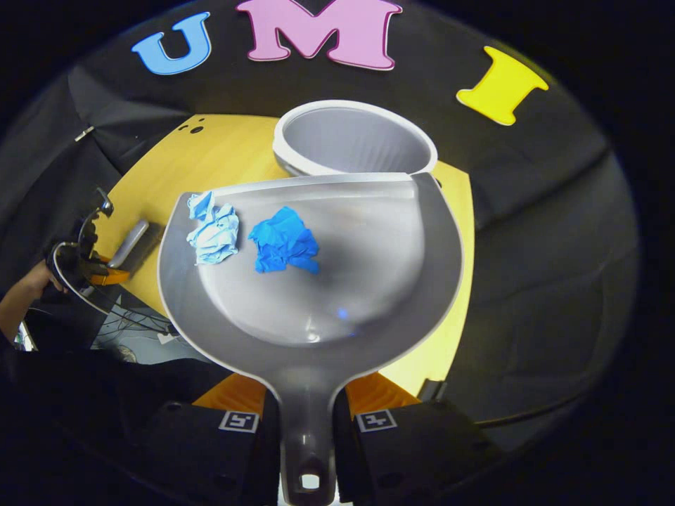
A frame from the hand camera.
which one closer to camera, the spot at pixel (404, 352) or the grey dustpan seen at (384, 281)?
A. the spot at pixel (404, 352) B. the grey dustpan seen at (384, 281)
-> A. the spot at pixel (404, 352)
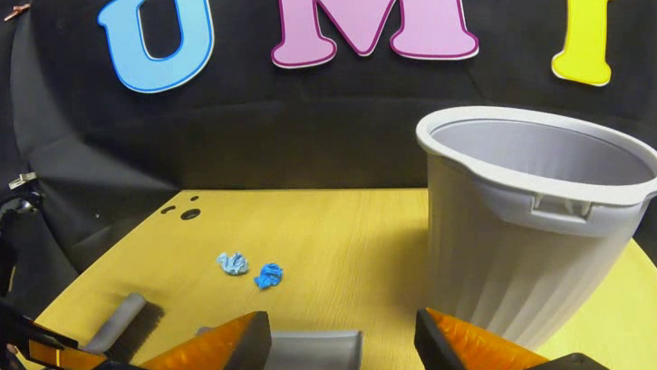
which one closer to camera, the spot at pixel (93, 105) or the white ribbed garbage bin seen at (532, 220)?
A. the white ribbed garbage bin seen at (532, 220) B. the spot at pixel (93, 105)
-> A. the white ribbed garbage bin seen at (532, 220)
